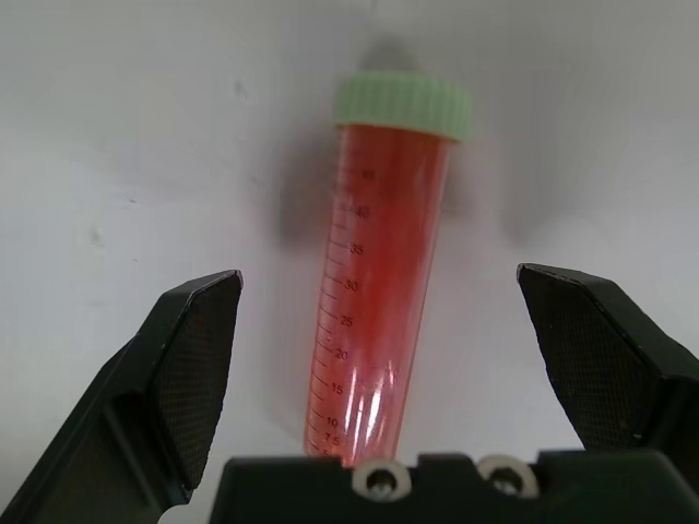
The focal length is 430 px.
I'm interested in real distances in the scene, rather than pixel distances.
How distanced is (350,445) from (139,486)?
65mm

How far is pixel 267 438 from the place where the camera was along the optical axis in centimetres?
14.0

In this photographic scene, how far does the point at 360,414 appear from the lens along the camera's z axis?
0.119 meters

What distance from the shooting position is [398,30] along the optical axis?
0.115 meters

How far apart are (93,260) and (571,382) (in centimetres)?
14.0

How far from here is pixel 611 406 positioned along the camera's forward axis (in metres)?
0.070

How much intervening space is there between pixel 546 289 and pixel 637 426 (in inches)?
1.28

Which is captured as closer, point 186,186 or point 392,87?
point 392,87

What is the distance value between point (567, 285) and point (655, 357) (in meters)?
0.022

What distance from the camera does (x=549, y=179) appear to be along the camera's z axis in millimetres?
117

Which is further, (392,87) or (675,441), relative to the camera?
(392,87)

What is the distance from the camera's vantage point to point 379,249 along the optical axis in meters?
0.106

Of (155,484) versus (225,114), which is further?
(225,114)

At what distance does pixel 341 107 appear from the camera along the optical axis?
0.104 m

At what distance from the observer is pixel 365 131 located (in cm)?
10.1

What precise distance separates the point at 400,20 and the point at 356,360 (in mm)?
92

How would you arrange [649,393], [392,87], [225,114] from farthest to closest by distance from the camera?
[225,114] > [392,87] > [649,393]

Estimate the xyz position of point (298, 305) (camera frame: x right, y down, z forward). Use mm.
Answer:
(-14, 15, 135)

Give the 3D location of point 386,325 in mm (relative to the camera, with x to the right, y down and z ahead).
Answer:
(11, 17, 112)

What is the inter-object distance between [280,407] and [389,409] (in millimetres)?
39

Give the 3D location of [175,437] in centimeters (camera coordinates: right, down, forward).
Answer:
(-2.6, 2.8, 6.6)

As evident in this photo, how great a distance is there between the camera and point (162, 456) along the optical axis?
0.213 ft

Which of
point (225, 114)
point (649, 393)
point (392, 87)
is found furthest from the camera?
point (225, 114)
